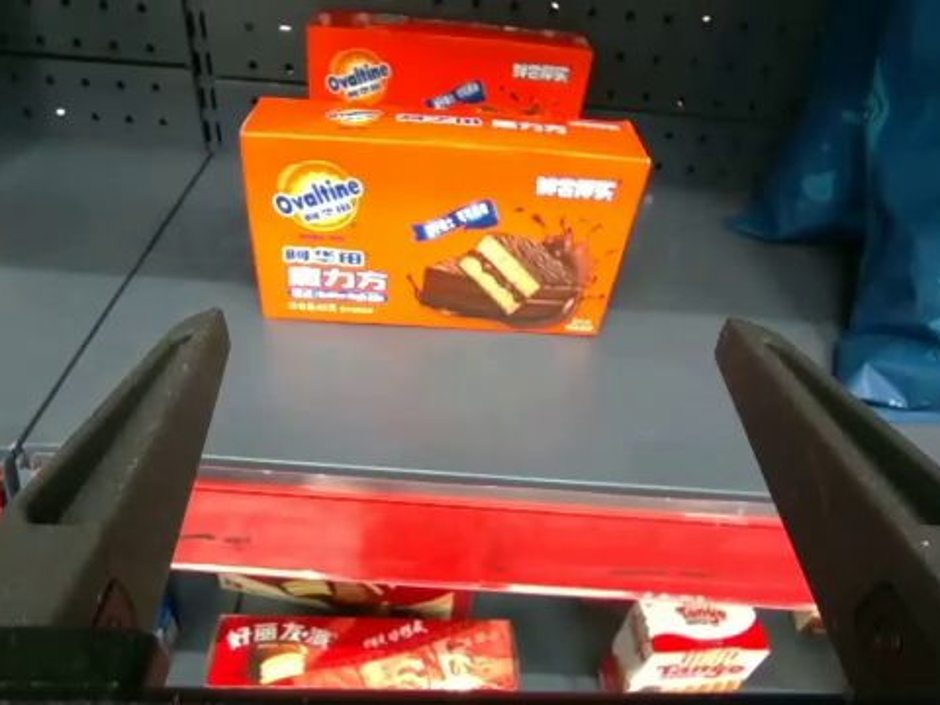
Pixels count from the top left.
In real life, the orange box is about 0.179 m long.
The true width of the orange box is 0.105 m.
In camera coordinates, the orange box has a depth of 0.299 m.
